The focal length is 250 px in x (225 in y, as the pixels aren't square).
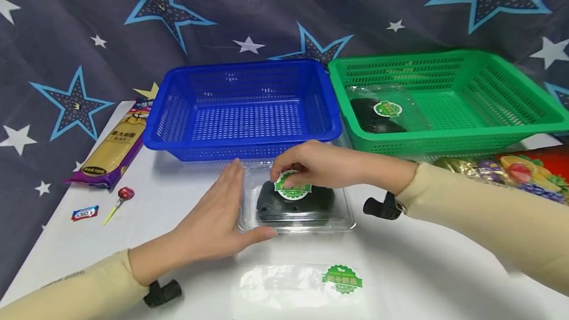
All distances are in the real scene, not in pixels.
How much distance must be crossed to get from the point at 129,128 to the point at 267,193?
378 mm

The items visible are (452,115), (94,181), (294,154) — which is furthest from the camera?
(452,115)

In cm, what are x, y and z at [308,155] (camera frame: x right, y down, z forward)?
(3.0, -0.6, 33.0)

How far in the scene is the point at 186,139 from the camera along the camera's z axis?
54.8 cm

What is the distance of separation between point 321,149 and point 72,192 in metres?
0.49

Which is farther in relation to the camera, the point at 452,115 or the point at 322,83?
the point at 452,115

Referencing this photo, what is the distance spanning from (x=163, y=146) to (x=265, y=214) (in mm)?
218

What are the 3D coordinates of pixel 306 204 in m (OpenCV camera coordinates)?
(0.034, 0.078, 0.416)

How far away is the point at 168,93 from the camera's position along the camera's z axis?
0.52 metres

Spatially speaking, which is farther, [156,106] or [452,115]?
[452,115]

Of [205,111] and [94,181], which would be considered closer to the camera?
[94,181]

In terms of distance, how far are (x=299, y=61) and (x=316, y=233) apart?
0.40m

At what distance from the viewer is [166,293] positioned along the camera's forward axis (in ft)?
1.06

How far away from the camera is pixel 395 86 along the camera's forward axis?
0.57 metres

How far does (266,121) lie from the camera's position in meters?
0.59

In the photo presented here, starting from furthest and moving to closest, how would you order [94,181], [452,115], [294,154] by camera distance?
[452,115] > [94,181] > [294,154]

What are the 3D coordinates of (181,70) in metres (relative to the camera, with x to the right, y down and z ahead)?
(-0.233, -0.225, 0.548)

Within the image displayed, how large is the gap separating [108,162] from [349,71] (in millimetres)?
564

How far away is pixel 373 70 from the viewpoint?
599mm

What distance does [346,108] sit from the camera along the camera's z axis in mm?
462

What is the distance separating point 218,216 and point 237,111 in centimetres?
35.3

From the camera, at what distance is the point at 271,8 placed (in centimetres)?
45.5

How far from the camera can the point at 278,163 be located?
36.5cm
